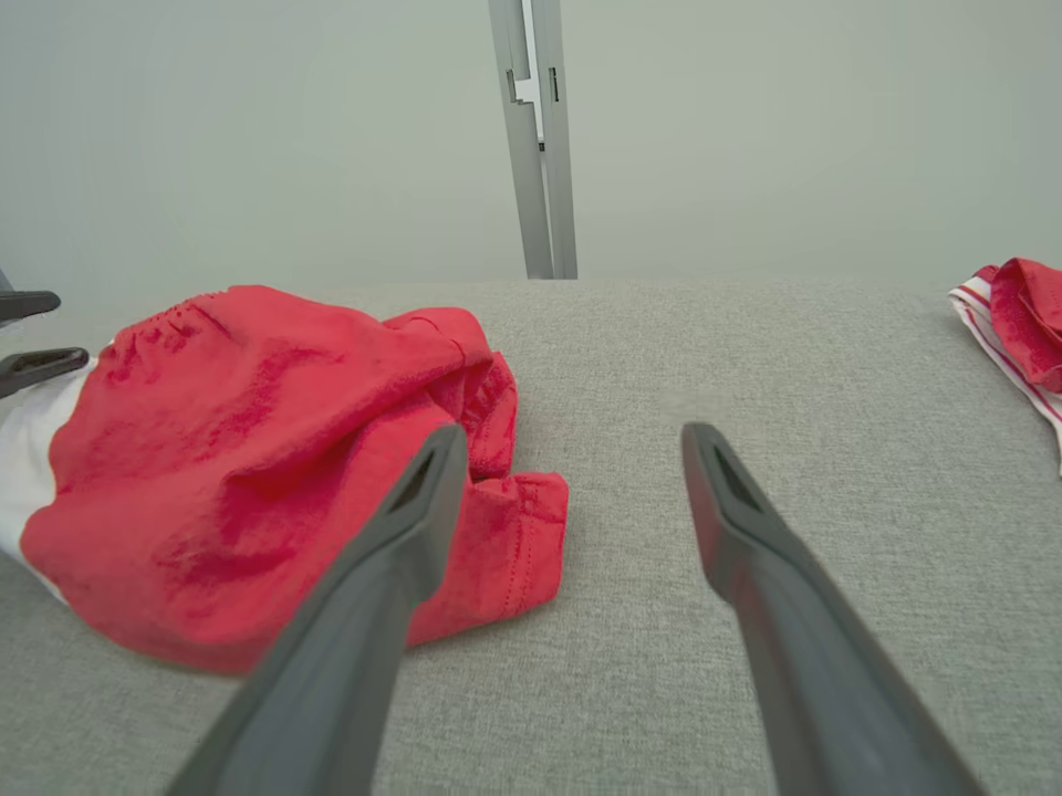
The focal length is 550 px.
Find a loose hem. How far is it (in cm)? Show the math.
Pixel: (540, 543)
Endpoints: (534, 605), (542, 476)
Span in the image = sqrt((542 - 534)**2 + (605 - 476)**2) = 129 px
True span ~ 4.6 cm
Distance = focal length * true span / span in the image = 550 * 4.6 / 129 = 19.6 cm
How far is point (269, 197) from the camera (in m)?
0.797
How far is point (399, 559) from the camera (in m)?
0.081
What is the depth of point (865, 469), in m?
0.242
